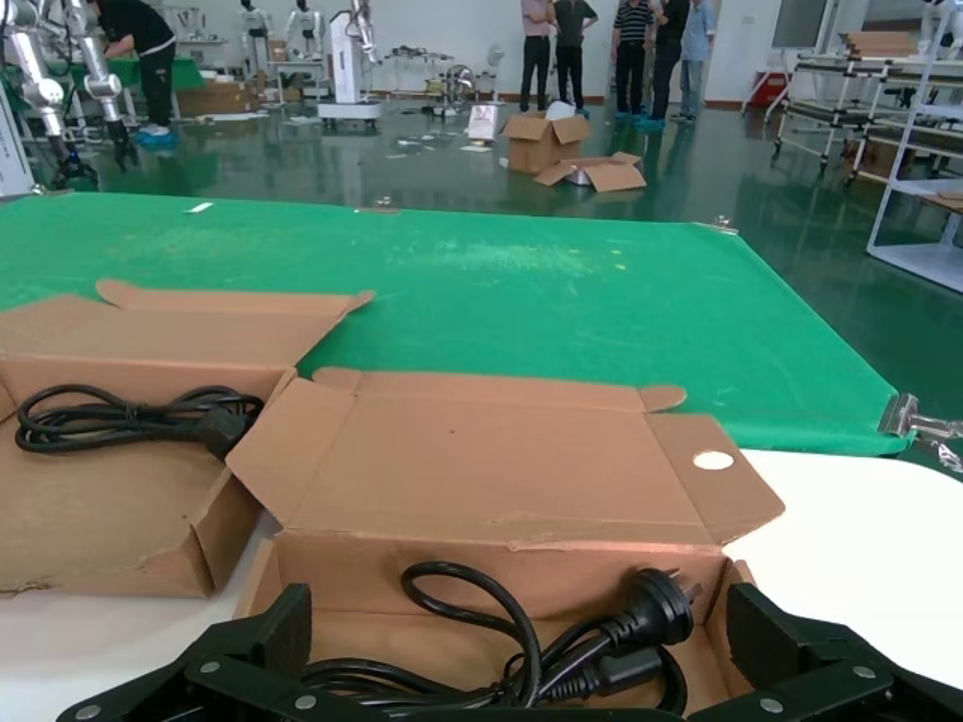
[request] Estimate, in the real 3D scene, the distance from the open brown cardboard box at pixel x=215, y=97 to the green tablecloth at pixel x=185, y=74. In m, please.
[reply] around 0.296 m
